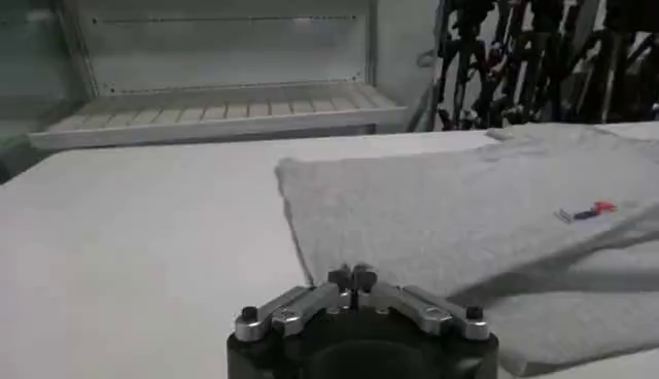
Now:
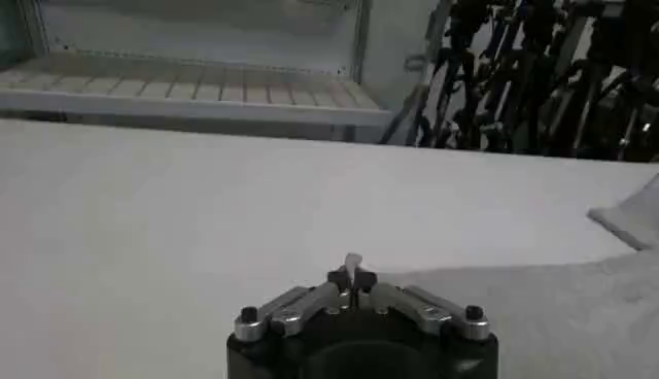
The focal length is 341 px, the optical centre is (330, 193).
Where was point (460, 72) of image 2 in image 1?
[473, 60]
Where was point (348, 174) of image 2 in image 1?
[367, 160]
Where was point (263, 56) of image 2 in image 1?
[282, 73]
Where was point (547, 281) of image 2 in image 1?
[556, 228]
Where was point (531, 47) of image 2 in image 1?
[542, 25]
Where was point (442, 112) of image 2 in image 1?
[459, 101]
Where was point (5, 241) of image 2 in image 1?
[99, 233]
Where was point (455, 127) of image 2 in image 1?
[474, 114]
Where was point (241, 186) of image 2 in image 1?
[274, 179]
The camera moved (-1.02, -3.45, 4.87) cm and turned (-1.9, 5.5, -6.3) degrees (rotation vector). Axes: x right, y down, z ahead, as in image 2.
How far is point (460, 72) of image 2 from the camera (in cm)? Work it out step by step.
Match in image 1: (473, 60)
Lens distortion: small
Corrected for the turn = (473, 60) rotated by (1.9, -5.5, 6.3) degrees = (451, 66)
Shift in x = 451 - 460 = -9 px, too small to triangulate
Depth ≈ 98.7 cm
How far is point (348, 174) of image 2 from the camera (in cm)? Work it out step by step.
Match in image 1: (367, 160)
Lens distortion: small
Corrected for the turn = (367, 160) rotated by (1.9, -5.5, 6.3) degrees = (338, 151)
Shift in y = 151 - 174 = -23 px
Pixels from centre = 151 - 193 = -42 px
Depth = (focal length · move down - pixels from centre · move ahead) / shift = (341 · (-3.45) - (-42) · 4.87) / (-23) = (-1176.45 - (-204.54)) / (-23) = -971.91 / (-23) = 42.3 cm
